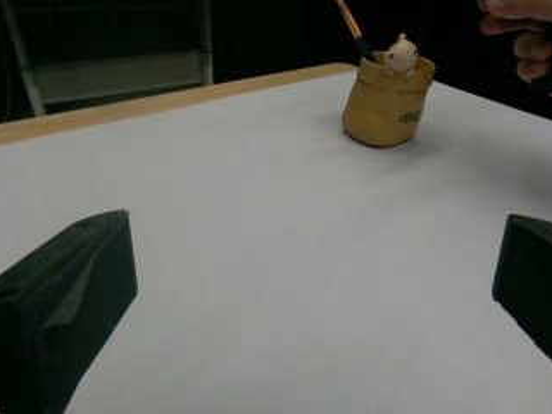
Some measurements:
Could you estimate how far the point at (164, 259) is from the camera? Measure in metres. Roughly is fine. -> 0.24 m
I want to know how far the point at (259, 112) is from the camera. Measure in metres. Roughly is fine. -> 0.44 m
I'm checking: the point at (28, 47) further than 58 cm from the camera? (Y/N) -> Y
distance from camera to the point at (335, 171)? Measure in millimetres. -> 343 mm
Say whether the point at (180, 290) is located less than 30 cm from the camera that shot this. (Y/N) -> Y
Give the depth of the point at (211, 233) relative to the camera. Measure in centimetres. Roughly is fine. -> 26 cm
